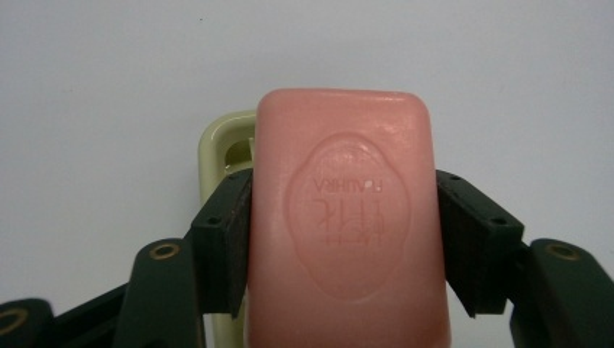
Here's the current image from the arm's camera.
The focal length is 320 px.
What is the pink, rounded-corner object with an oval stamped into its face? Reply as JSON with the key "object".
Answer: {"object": "bar of soap"}
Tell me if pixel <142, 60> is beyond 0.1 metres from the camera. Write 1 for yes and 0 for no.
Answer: 1
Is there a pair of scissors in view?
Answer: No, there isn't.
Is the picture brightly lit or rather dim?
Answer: Rather dim.
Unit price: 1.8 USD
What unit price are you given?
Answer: 1.8 USD
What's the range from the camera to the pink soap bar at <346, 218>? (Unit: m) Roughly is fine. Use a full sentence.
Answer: The z-distance from the camera to the pink soap bar at <346, 218> is 0.08 metres.
